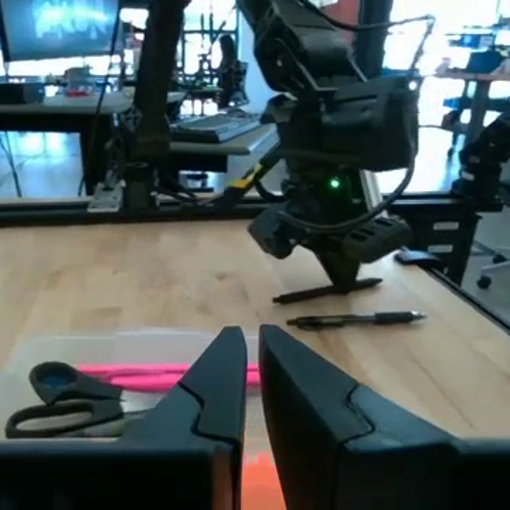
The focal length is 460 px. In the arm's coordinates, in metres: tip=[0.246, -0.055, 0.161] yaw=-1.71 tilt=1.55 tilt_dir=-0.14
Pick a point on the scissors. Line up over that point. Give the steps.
Scissors: pixel (89, 410)
Spot straight below the gripper: below the picture
Error right in the picture: about -0.089 m
Error up in the picture: about 0.164 m
Picture right, in the arm's axes = (cos(yaw), sin(yaw)) = (cos(-1.71), sin(-1.71)) = (-0.139, -0.990)
Picture up, in the arm's axes = (-sin(yaw), cos(yaw)) = (0.990, -0.139)
Move = error right * picture right + error up * picture up = -0.089 * (-0.139, -0.990) + 0.164 * (0.990, -0.139) = (0.175, 0.065) m
Target = tip + move = (0.246, -0.055) + (0.175, 0.065) = (0.421, 0.010) m
Length of the move = sqrt(0.175^2 + 0.065^2) = 0.187 m
Lined up before the move (within 0.02 m)? 0.187 >= 0.02, so no
